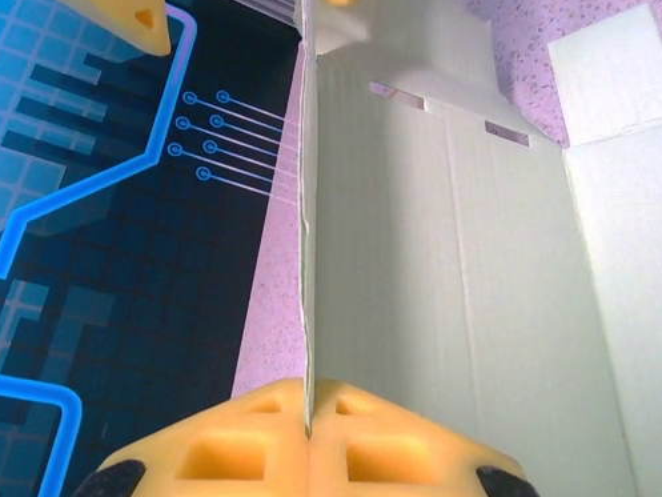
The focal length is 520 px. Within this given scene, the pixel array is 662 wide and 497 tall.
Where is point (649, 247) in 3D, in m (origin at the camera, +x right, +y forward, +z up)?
(0.114, 0.192, 0.001)

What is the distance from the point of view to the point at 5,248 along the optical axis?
0.49m

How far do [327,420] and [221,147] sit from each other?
1.914 feet

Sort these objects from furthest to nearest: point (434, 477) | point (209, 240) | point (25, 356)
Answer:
point (209, 240) → point (25, 356) → point (434, 477)

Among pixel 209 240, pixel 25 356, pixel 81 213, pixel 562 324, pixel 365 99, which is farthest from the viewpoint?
pixel 209 240

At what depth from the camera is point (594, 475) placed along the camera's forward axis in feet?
0.56

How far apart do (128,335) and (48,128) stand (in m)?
0.24

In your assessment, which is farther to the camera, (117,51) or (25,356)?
(117,51)

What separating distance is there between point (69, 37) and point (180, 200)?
0.23 meters

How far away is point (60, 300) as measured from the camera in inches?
19.81

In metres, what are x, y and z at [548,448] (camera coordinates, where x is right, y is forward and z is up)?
(0.065, 0.161, -0.060)

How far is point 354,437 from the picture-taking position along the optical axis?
72 mm

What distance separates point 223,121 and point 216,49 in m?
0.10

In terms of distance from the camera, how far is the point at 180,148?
59.9cm

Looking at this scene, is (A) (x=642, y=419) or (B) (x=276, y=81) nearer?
(A) (x=642, y=419)

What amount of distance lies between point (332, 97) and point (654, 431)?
0.15 meters

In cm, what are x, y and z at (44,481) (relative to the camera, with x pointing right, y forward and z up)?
(-25.8, 46.2, -21.0)

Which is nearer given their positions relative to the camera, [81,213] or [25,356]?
[25,356]

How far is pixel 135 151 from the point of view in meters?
0.57

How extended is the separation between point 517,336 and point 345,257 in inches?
2.57

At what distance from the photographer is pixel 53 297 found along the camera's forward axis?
1.643 feet

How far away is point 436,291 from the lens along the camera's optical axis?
5.94 inches

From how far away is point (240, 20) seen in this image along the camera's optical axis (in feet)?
2.24
